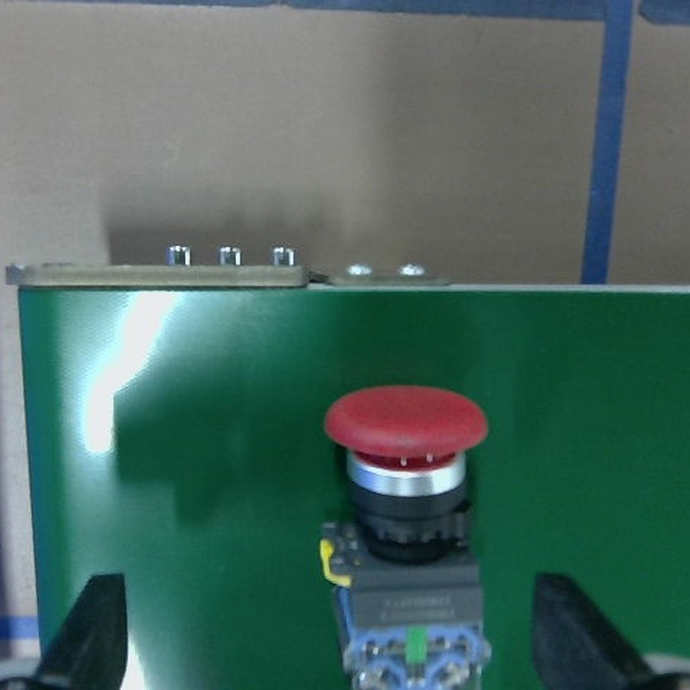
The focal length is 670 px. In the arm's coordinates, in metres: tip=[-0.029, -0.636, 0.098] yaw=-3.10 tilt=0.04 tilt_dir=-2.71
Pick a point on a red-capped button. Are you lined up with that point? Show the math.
Red-capped button: at (387, 420)
Where the gripper would land: (327, 548)
Gap right in the picture: about 0.017 m
Gap up in the picture: about 0.036 m
Picture right, in the arm's axes = (cos(yaw), sin(yaw)) = (cos(-3.10), sin(-3.10)) = (-0.999, -0.042)
Picture up, in the arm's axes = (-sin(yaw), cos(yaw)) = (0.042, -0.999)
Move = gap right * picture right + gap up * picture up = 0.017 * (-0.999, -0.042) + 0.036 * (0.042, -0.999) = (-0.015, -0.037) m
Goal = tip + move = (-0.029, -0.636) + (-0.015, -0.037) = (-0.044, -0.673) m
Length of the move = sqrt((-0.015)^2 + (-0.037)^2) = 0.040 m
Lined up (within 0.02 m)? 0.040 >= 0.02, so no
